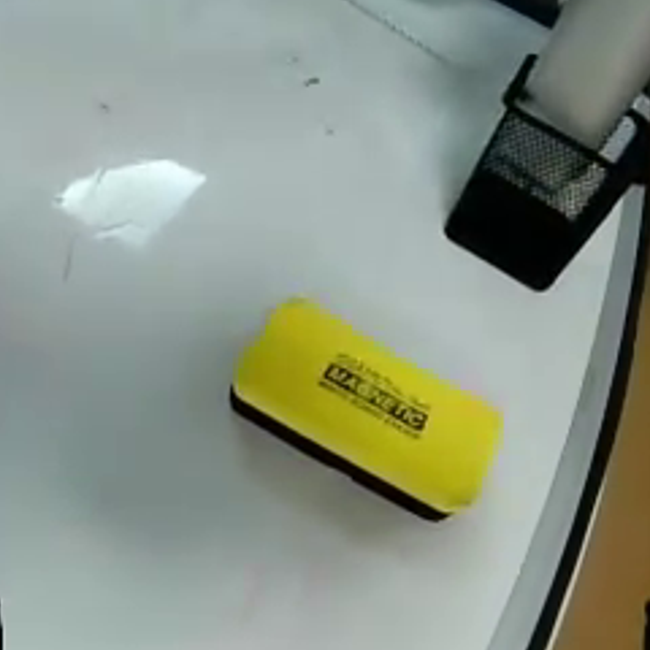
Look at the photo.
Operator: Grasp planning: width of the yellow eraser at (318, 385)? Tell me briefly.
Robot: The real-world width of the yellow eraser at (318, 385) is close to 5.2 centimetres.
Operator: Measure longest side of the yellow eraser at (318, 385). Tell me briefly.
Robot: Measured end to end, the yellow eraser at (318, 385) is approximately 10.9 centimetres.
